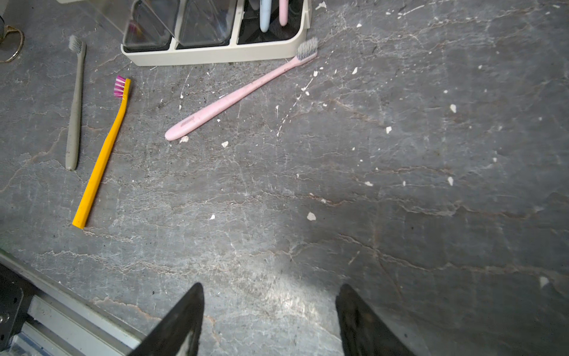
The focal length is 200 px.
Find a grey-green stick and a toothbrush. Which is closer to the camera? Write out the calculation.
Grey-green stick: at (78, 46), depth ≈ 28.7 cm
Toothbrush: at (307, 51), depth ≈ 19.1 cm
Compare the depths: 19.1 < 28.7
Closer: toothbrush
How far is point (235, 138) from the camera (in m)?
0.210
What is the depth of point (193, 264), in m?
0.199
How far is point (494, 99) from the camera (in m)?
0.159
